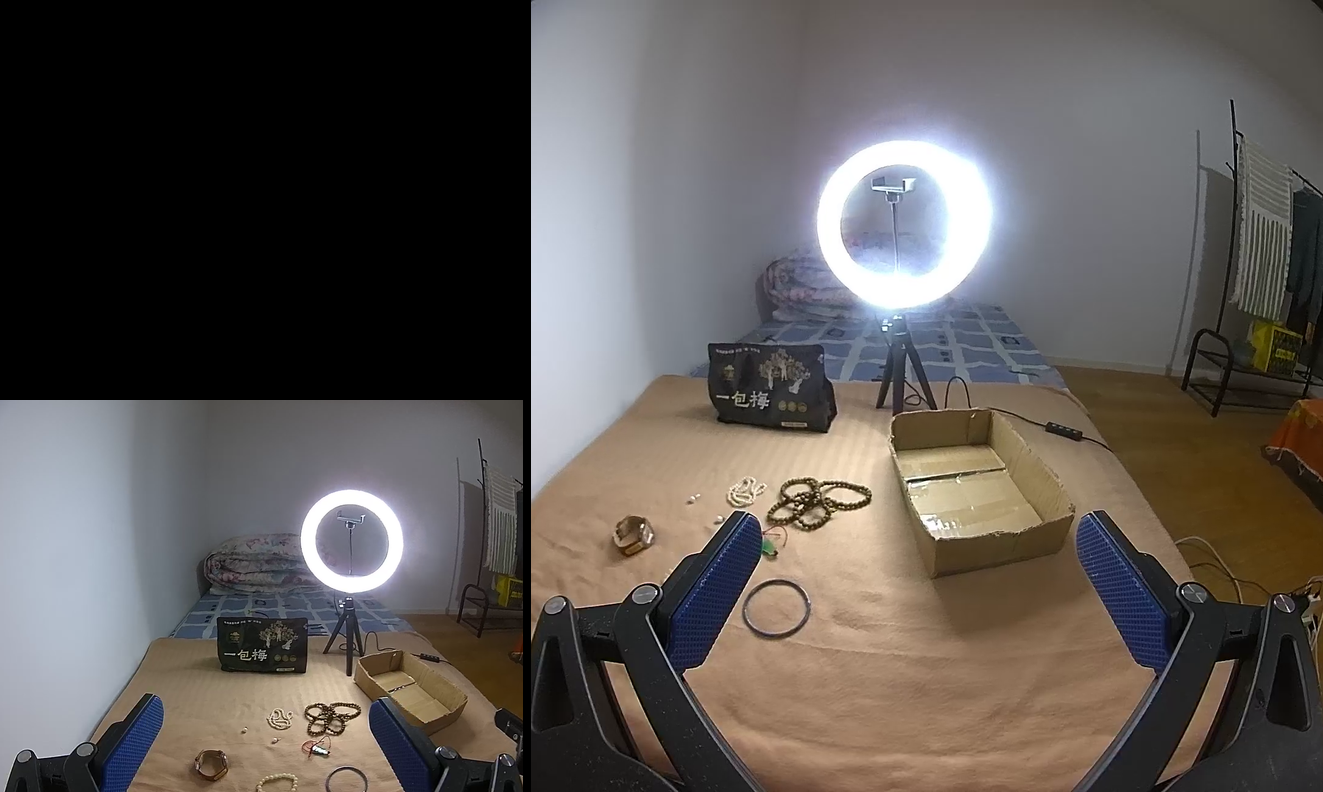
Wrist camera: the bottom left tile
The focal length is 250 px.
Operator: How broad is the black snack bag @ [261, 650]? (in cm) Tell me briefly.
Robot: The black snack bag @ [261, 650] measures 14.4 cm across.
Operator: Tell me: the gold watch @ [211, 763] or the folded quilt @ [258, 570], which is nearer the camera? Use a full sentence.
Robot: Between the gold watch @ [211, 763] and the folded quilt @ [258, 570], the one more in the foreground is the gold watch.
Operator: How far apart, point to point, are the black snack bag @ [261, 650] and the tripod @ [349, 621]? (in cm) Use a full sentence.
Robot: The segment joining the black snack bag @ [261, 650] and the tripod @ [349, 621] has a length of 24.6 cm.
